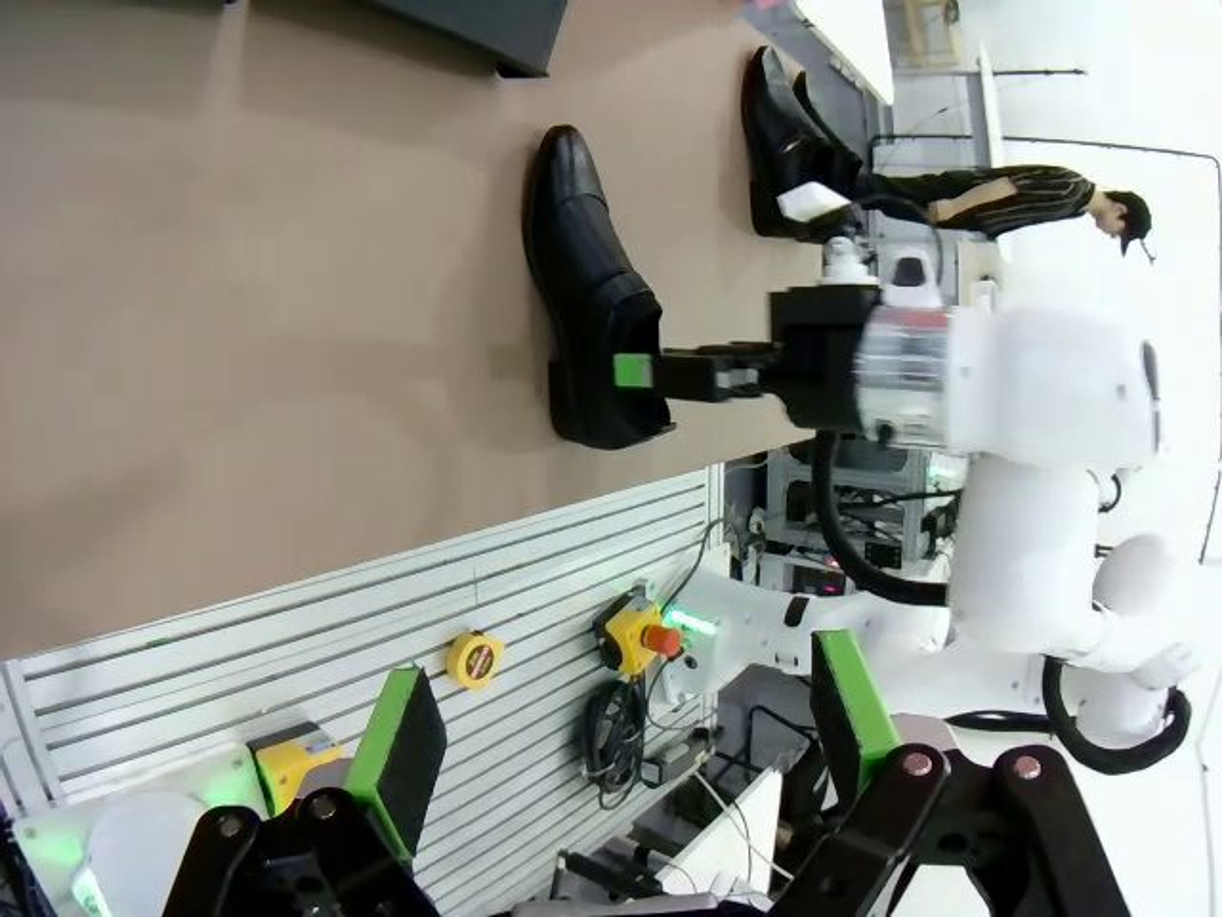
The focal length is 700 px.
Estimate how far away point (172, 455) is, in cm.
34.9
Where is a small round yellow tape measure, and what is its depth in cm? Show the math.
Location: (472, 658)
Endpoints: (461, 682), (485, 634)
Apparent size = √((485 − 461)² + (682 − 634)²) = 54 px
Real size ≈ 5.9 cm
Distance = focal length × real size ÷ apparent size = 700 × 5.9 ÷ 54 = 76.5 cm
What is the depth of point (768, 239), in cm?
88.9
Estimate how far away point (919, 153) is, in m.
3.702
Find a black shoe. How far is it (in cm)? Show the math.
Location: (604, 310)
Endpoints: (543, 294), (641, 279)
Apparent size = √((641 − 543)² + (294 − 279)²) = 99 px
Real size ≈ 8.2 cm
Distance = focal length × real size ÷ apparent size = 700 × 8.2 ÷ 99 = 58.0 cm
